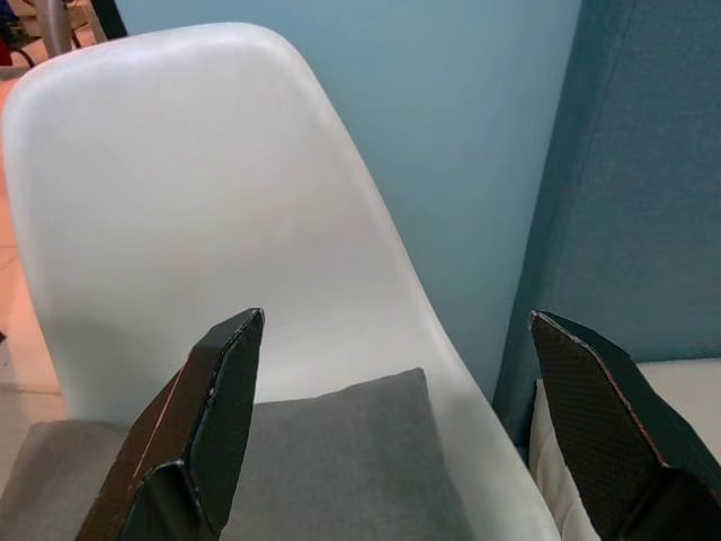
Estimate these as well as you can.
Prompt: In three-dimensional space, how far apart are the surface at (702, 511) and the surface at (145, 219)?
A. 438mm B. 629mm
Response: A

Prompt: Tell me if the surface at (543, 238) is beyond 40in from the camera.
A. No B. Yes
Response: A

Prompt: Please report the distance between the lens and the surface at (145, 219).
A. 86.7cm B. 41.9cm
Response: B

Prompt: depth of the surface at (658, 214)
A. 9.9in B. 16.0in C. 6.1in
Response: B

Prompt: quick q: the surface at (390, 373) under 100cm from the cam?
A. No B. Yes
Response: B

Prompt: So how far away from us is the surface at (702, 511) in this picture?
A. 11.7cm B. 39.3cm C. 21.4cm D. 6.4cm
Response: D

